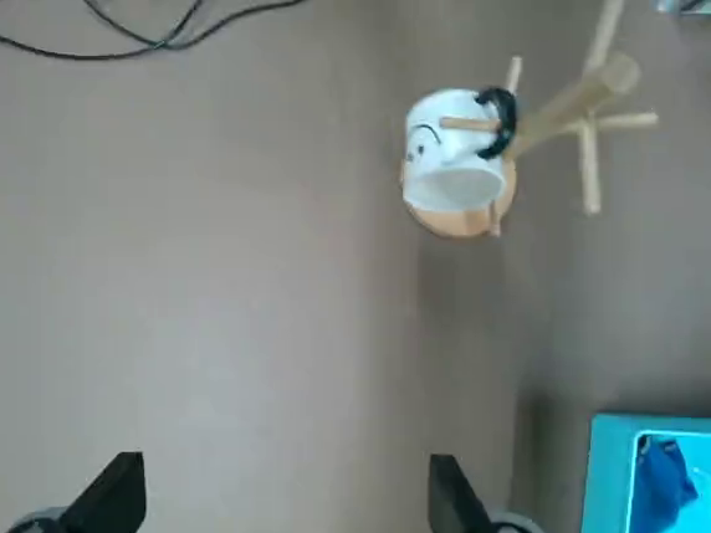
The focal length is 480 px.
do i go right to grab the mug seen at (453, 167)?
Yes.
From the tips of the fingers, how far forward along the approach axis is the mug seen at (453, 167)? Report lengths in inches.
Roughly 11.9in ahead of the tips.
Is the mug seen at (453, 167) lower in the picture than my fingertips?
No.
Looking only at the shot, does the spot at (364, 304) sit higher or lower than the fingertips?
In the shot, the spot at (364, 304) appears higher than the fingertips.
